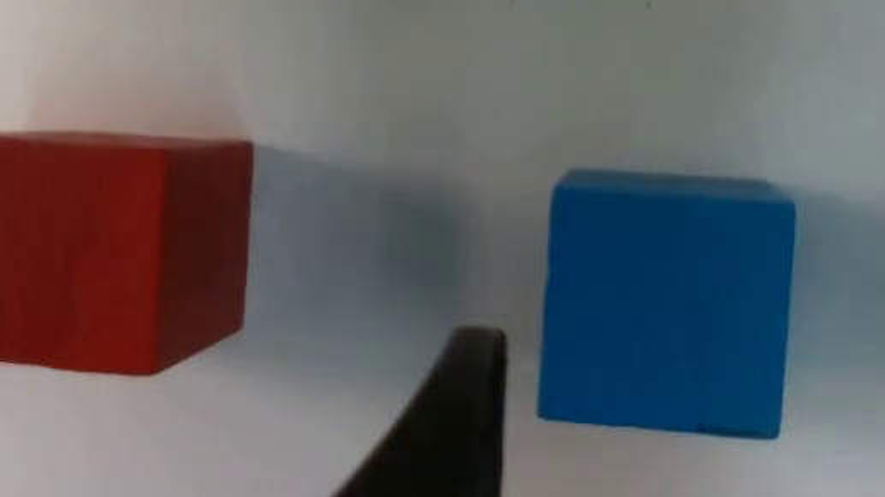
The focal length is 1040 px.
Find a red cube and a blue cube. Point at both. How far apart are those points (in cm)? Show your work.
Red cube: pixel (112, 249), depth ~ 22.7 cm
Blue cube: pixel (668, 304), depth ~ 21.6 cm
Gap across the image ~ 11.9 cm
Depth gap = 22.7 - 21.6 = 1.1 cm
Distance = sqrt(gap across the image**2 + depth gap**2) = sqrt(11.9**2 + 1.1**2) = 12.0 cm
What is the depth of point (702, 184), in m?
0.25
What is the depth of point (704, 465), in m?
0.27
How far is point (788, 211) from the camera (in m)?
0.21
